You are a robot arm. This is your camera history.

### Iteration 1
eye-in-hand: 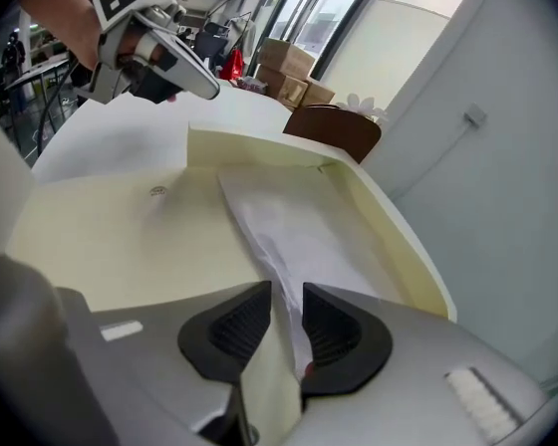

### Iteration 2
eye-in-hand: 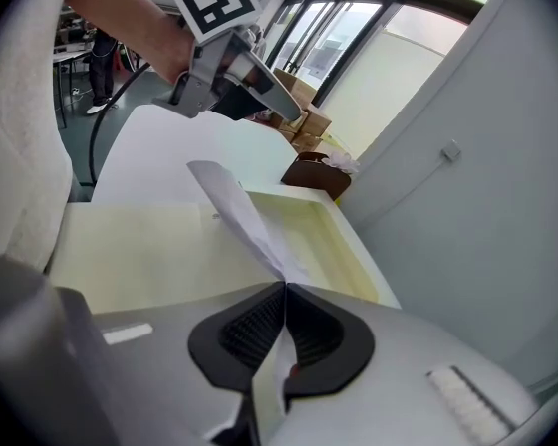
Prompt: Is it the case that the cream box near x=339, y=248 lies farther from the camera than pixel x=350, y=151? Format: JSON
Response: {"answer": false}

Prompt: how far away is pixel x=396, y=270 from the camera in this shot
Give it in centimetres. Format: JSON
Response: {"answer_cm": 75.5}

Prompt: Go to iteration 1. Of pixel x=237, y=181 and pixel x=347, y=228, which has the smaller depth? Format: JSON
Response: {"answer": "pixel x=237, y=181"}

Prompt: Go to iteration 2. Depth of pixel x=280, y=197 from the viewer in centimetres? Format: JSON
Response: {"answer_cm": 27.1}

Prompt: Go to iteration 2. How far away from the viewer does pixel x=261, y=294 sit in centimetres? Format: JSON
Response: {"answer_cm": 9.1}

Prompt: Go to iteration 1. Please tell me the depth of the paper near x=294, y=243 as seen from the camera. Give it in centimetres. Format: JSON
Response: {"answer_cm": 14.2}

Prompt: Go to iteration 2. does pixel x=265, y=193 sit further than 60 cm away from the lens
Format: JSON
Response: {"answer": false}

